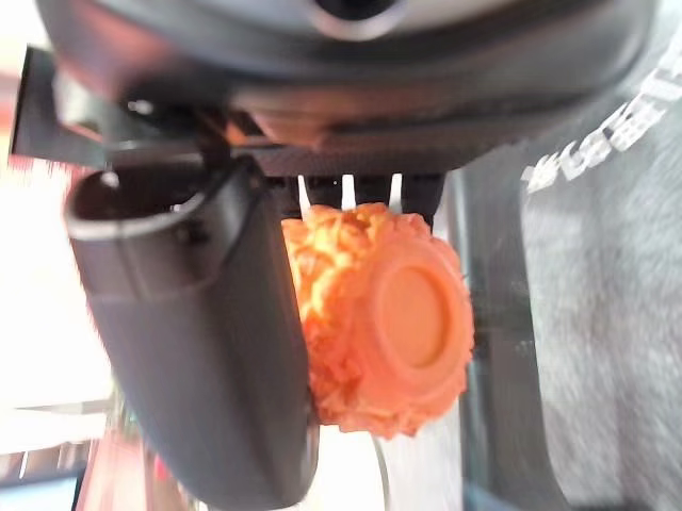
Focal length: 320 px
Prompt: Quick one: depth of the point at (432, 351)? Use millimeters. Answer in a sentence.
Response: In this image, the depth of the point at (432, 351) is roughly 91 mm.

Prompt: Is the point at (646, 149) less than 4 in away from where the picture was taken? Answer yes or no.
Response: no

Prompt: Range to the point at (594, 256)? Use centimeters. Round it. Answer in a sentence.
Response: Looking through the camera, the point at (594, 256) is about 17 cm away.

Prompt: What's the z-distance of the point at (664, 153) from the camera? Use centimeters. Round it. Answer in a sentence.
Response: The depth of the point at (664, 153) is 14 cm.

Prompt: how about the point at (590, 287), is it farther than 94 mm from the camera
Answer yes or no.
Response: yes

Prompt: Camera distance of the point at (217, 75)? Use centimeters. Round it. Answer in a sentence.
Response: The point at (217, 75) appears at a camera distance of 4 cm.

